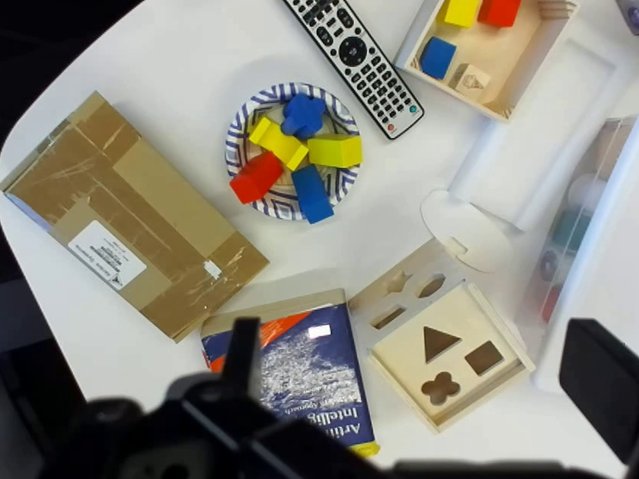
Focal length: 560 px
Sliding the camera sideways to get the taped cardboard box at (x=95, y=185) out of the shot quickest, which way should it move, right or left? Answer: right
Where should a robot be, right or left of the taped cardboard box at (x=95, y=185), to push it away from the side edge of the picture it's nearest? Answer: left
